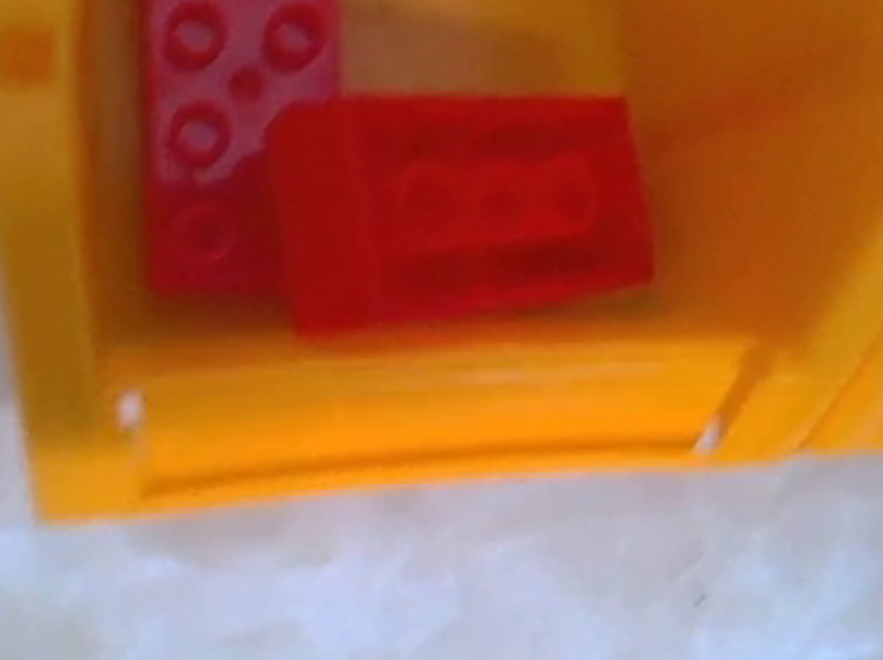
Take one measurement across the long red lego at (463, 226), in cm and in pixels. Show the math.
True size ≈ 3.4 cm
Edges: (447, 97), (474, 315)
Size in pixels = √((474 - 447)² + (315 - 97)²) = 220 px
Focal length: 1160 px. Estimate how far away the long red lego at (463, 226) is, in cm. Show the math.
Distance = focal length × true size / size in pixels = 1160 × 3.4 / 220 = 17.9 cm
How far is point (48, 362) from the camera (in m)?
0.141
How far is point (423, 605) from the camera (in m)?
0.205
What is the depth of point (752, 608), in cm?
21.7
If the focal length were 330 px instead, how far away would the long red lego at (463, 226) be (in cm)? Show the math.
Distance = focal length × true size / size in pixels = 330 × 3.4 / 220 = 5.1 cm
